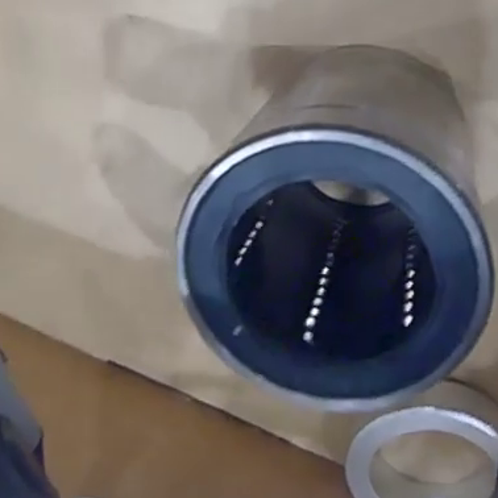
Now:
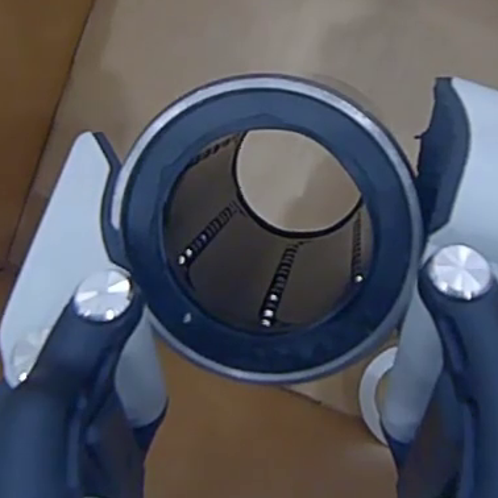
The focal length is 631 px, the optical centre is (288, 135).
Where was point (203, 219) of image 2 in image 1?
moved
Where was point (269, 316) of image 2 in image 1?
moved
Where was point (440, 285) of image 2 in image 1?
moved
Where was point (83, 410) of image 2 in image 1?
on the gripper
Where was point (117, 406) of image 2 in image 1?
on the gripper
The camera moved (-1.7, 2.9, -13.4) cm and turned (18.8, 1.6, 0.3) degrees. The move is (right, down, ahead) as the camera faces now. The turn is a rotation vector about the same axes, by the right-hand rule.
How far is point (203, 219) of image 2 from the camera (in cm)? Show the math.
Match in image 1: it moved, so can't triangulate
Estimated depth ~ 11.8 cm
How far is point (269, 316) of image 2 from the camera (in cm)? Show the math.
Match in image 1: it moved, so can't triangulate
Estimated depth ~ 10.1 cm
